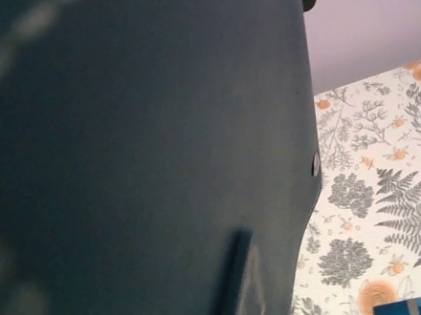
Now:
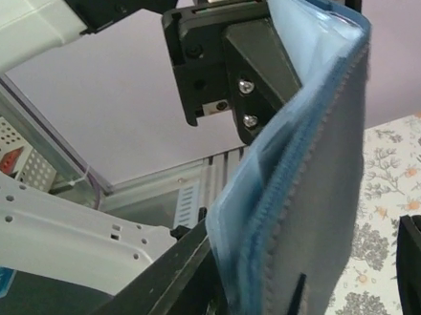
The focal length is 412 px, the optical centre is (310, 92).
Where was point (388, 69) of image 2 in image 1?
[377, 20]
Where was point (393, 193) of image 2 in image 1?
[380, 143]
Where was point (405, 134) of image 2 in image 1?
[393, 86]
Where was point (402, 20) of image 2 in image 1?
out of view
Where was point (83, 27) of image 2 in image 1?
moved
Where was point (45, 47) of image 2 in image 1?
moved
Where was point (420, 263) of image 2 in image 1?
on the gripper
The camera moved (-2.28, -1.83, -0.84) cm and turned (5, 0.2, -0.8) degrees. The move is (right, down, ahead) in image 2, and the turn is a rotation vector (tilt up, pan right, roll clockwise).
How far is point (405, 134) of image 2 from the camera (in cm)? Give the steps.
In image 1: (393, 86)
Lens distortion: small
With the camera's turn undone = (393, 86) rotated by (-5, -0.2, 0.8) degrees = (392, 123)
Shift in x = 392 - 405 = -13 px
Pixels from centre = 392 - 310 = 82 px
Depth = (focal length · move right - pixels from centre · move ahead) / shift = (412 · (-2.28) - 82 · (-0.84)) / (-13) = (-939.36 - (-68.88)) / (-13) = -870.48 / (-13) = 67.0 cm
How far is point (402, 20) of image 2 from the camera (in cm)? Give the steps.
In image 1: out of view, so can't triangulate
Estimated depth ≈ 63.5 cm
